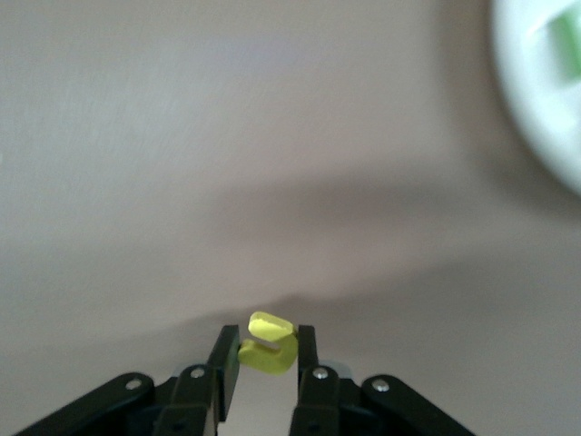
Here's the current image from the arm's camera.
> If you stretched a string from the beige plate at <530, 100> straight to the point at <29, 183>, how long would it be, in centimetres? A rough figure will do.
I get 24 centimetres.
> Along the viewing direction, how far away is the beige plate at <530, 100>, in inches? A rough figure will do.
6 inches, roughly.
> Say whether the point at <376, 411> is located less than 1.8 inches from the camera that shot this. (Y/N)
N
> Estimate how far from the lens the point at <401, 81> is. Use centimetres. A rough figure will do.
It's roughly 17 centimetres from the lens.
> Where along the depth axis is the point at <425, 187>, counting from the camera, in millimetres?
Around 180 millimetres.
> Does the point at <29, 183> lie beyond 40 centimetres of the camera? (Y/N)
N
